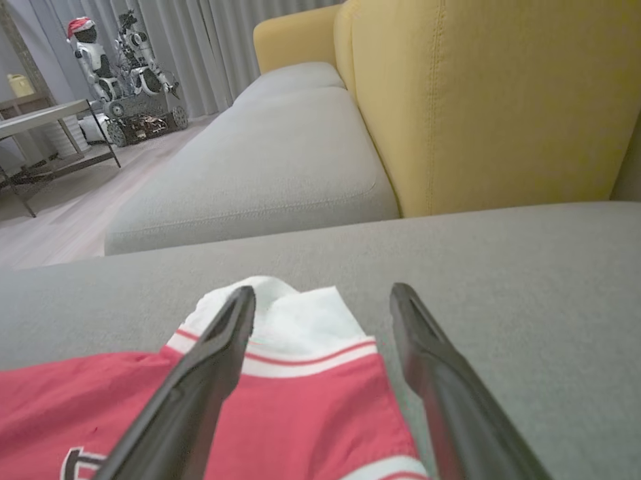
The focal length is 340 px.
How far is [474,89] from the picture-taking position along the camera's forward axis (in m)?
0.433

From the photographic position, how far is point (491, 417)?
62 mm

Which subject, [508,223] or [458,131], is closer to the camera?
[508,223]

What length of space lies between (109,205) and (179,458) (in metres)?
2.027

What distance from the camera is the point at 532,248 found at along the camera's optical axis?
1.021 feet

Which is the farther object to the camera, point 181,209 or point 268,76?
point 268,76

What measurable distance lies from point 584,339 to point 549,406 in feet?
0.212

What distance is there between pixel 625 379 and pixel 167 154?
272.4 cm

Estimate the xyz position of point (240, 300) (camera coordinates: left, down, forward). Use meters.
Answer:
(0.025, 0.019, 0.101)

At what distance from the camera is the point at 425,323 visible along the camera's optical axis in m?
0.090

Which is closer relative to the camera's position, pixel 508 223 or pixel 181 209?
pixel 508 223

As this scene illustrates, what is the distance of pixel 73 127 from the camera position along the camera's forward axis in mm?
3011

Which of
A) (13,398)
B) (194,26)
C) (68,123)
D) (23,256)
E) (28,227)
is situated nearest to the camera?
(13,398)

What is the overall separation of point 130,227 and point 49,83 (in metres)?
3.596

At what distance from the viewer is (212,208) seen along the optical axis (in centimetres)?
60.4

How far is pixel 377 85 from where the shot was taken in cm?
75.9

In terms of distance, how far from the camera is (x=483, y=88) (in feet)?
1.412

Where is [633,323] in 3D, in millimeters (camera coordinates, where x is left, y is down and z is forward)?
(-215, 57, 220)

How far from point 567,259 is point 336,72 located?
196.1cm

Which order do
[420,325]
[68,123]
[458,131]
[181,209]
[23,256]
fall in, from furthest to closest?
[68,123]
[23,256]
[181,209]
[458,131]
[420,325]

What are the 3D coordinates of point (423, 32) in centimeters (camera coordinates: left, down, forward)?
(-13.0, -26.1, 44.0)

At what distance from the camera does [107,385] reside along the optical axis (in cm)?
22.8

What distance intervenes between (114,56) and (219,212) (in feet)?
11.807
